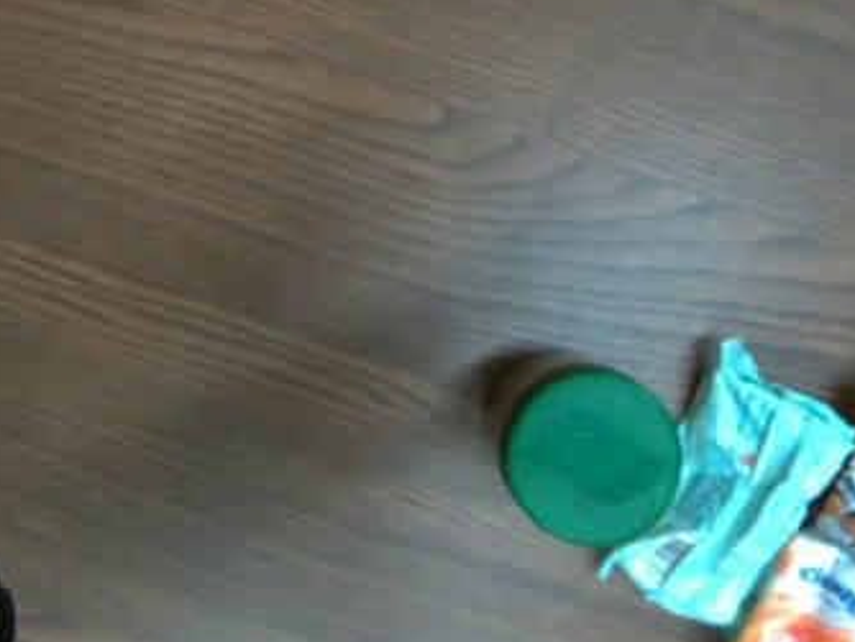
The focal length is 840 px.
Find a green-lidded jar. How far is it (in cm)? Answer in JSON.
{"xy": [592, 438], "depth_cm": 30.8}
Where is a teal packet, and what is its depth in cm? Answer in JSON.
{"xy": [769, 441], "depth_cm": 35.5}
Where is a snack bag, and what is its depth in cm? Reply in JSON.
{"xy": [825, 622], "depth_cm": 33.8}
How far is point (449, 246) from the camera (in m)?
0.388
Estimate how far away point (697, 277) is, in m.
0.391
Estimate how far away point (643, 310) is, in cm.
39.1
